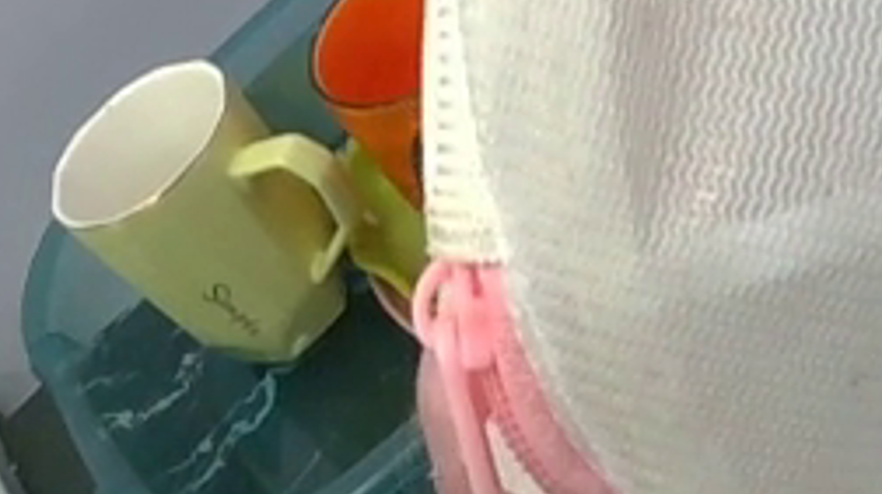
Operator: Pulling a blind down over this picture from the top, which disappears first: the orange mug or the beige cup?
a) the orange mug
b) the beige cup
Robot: a) the orange mug
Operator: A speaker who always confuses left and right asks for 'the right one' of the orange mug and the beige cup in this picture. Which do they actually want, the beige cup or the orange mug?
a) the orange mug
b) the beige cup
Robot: b) the beige cup
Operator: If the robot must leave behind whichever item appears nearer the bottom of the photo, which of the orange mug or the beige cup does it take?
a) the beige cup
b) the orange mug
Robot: b) the orange mug
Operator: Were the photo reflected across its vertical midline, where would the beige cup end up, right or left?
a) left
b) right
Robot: b) right
